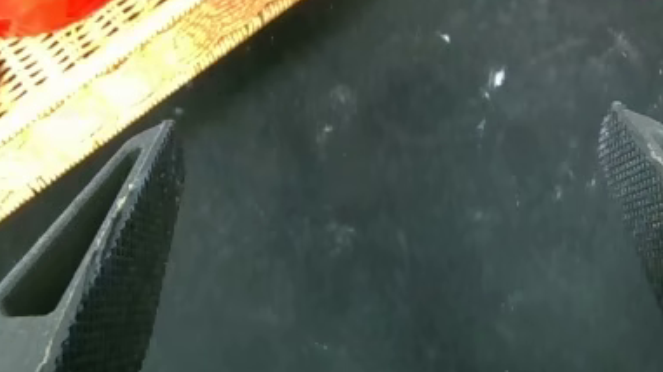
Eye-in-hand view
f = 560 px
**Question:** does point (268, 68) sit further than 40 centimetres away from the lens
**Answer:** no

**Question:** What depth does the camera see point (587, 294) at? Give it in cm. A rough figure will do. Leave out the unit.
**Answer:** 28

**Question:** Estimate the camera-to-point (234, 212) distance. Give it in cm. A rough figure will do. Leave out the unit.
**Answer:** 29

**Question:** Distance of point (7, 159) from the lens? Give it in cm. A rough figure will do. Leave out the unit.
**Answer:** 24

